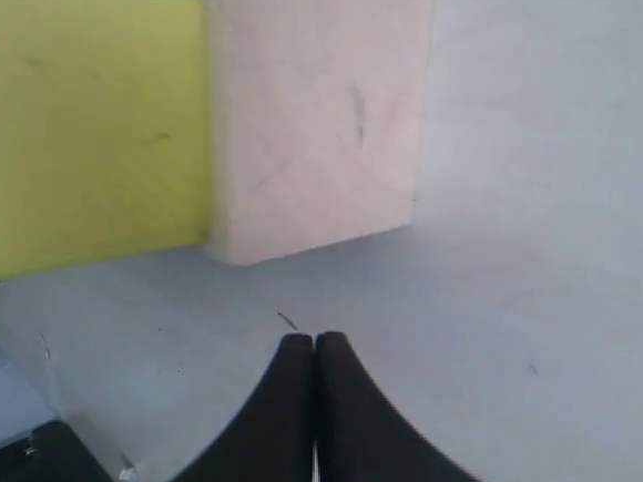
Pixel <504, 268> sits 0.175 metres from the camera.
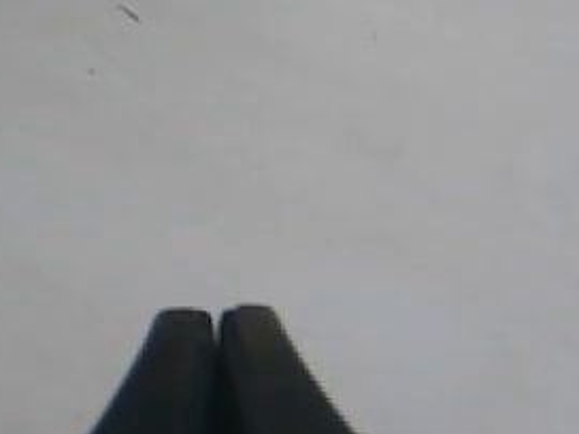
Pixel <484, 415> sits 0.395 metres from the camera.
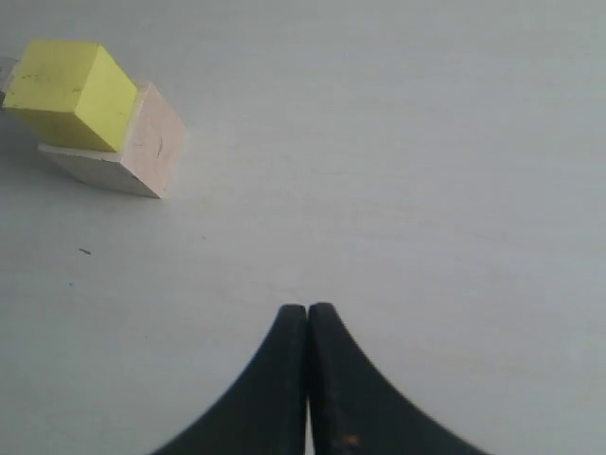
Pixel <139, 23> sits 0.534 metres from the camera.
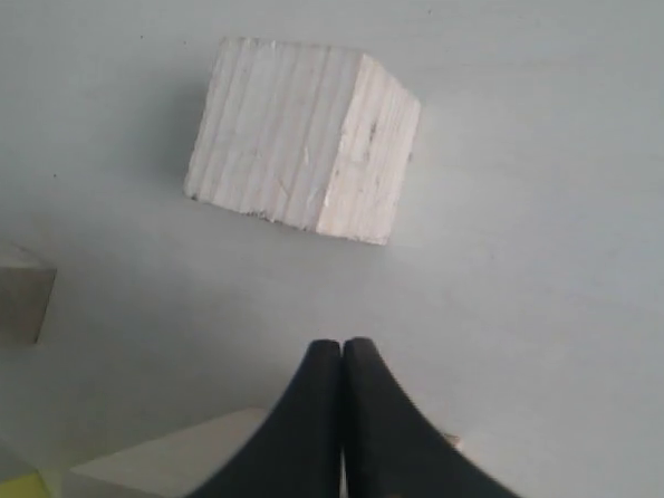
Pixel <105, 203> sits 0.251 metres from the camera.
